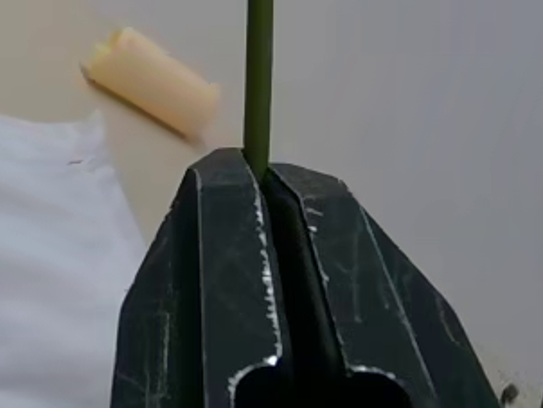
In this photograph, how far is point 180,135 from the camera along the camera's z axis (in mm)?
622

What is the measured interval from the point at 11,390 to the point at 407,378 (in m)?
0.239

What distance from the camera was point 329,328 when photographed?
0.211ft

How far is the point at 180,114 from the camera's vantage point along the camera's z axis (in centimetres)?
60.5

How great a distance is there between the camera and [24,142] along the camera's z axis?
41.7 centimetres

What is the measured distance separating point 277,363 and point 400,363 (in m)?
0.010

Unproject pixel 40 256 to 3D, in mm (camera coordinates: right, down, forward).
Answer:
(-113, 25, 341)

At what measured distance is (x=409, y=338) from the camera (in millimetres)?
64

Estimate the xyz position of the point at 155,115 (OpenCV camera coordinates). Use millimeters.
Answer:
(-100, -76, 602)

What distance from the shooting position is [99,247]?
38.9 cm

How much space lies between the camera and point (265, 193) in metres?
0.085

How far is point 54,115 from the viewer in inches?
20.37

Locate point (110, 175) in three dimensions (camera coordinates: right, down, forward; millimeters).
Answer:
(-106, -19, 460)

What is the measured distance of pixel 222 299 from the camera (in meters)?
0.064
